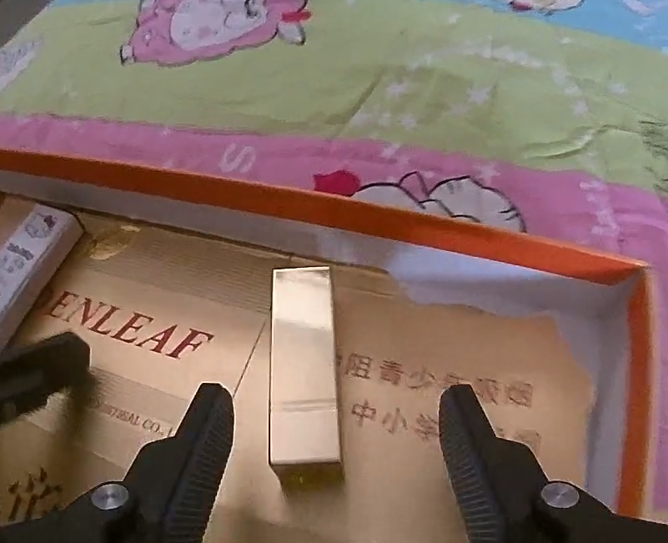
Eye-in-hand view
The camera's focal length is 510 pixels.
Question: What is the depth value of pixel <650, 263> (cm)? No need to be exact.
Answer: 17 centimetres

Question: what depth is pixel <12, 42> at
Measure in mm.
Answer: 301 millimetres

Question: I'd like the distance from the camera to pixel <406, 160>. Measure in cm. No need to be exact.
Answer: 20 centimetres

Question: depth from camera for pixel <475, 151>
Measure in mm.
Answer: 201 millimetres

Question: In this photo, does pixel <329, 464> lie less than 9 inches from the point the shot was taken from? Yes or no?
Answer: yes

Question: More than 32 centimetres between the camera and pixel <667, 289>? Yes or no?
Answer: no

